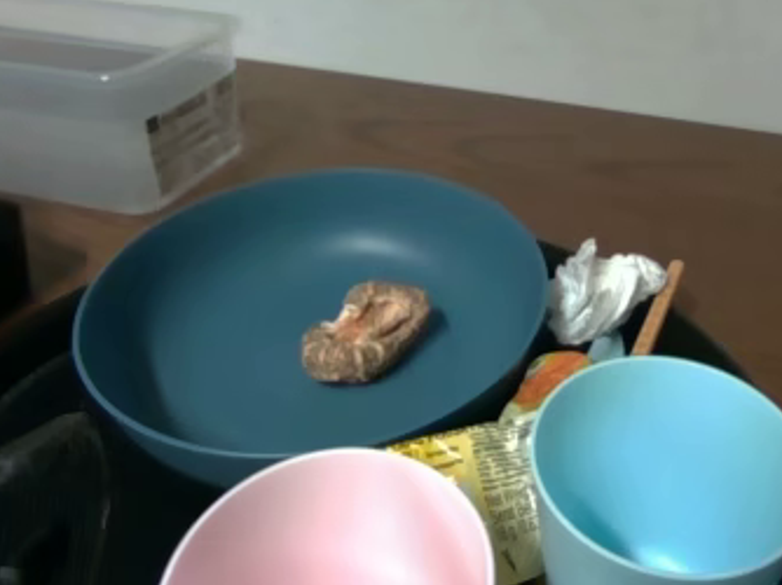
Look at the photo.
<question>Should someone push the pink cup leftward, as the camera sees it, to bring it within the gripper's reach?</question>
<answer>no</answer>
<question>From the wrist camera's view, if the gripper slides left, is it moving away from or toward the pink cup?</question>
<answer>toward</answer>
